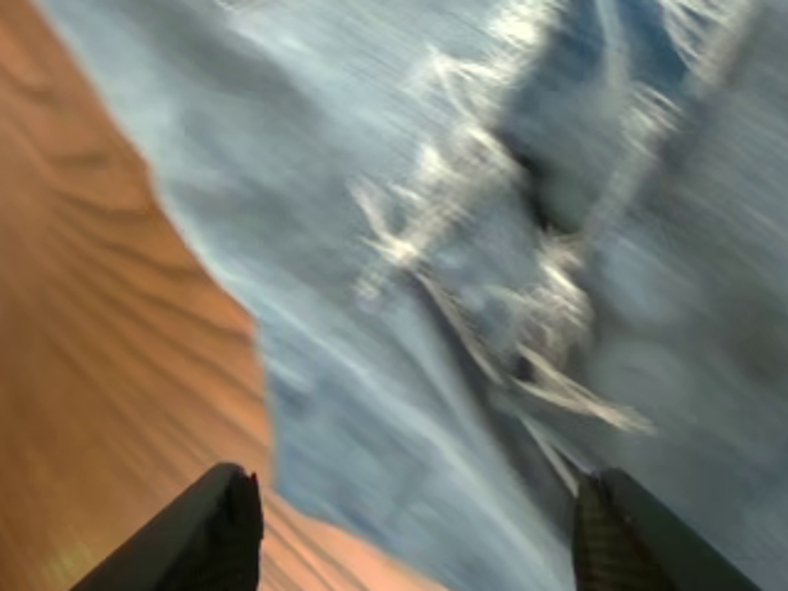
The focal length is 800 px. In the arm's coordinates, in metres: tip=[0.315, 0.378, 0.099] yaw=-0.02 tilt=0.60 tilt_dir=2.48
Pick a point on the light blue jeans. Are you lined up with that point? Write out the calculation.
Light blue jeans: pixel (653, 92)
Going straight down, the gripper lands at: (636, 331)
Offset right in the picture ≈ 0.003 m
Offset up in the picture ≈ 0.056 m
Picture right, in the arm's axes = (cos(yaw), sin(yaw)) = (cos(-0.02), sin(-0.02)) = (1.000, -0.020)
Picture up, in the arm's axes = (-sin(yaw), cos(yaw)) = (0.020, 1.000)
Move = offset right × picture right + offset up × picture up = 0.003 × (1.000, -0.020) + 0.056 × (0.020, 1.000) = (0.004, 0.056) m
Goal = tip + move = (0.315, 0.378) + (0.004, 0.056) = (0.319, 0.434) m
Length of the move = √(0.004² + 0.056²) = 0.056 m
Lined up (within 0.02 m)? 0.056 ≥ 0.02, so no
